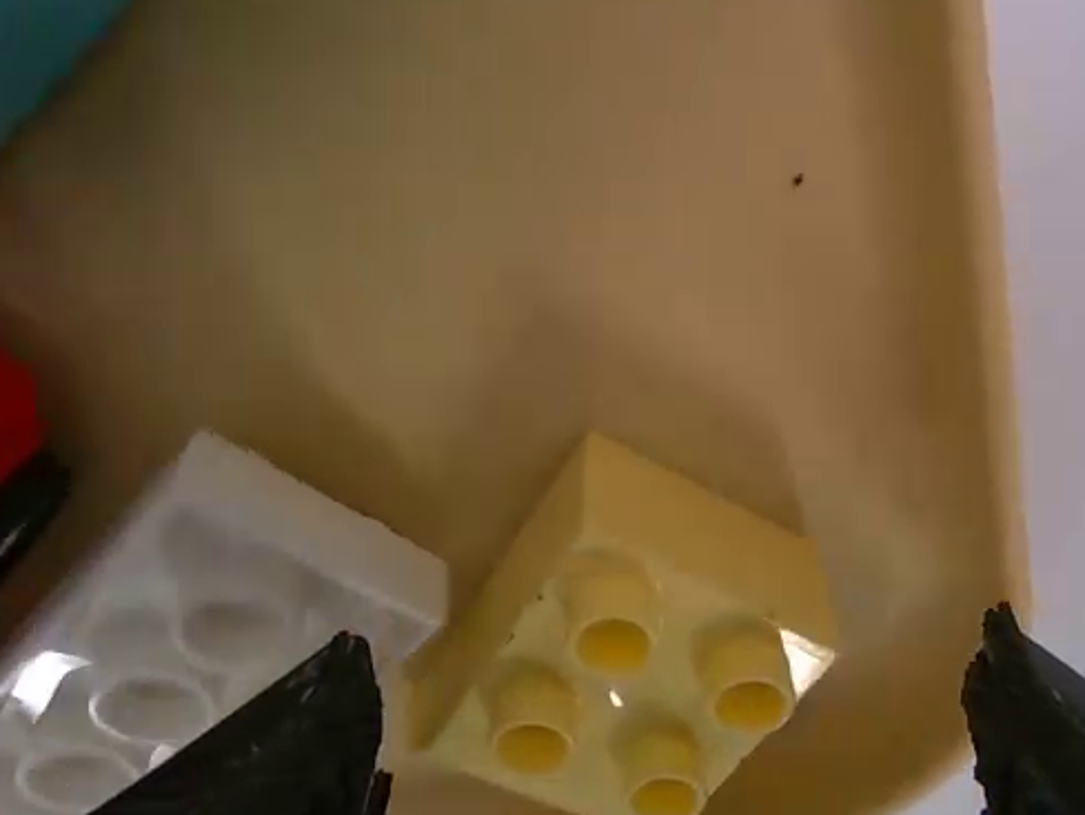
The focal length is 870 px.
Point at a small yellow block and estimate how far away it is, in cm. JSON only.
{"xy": [675, 647], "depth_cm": 9.3}
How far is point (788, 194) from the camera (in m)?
0.089
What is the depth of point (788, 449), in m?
0.102
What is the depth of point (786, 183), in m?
0.089
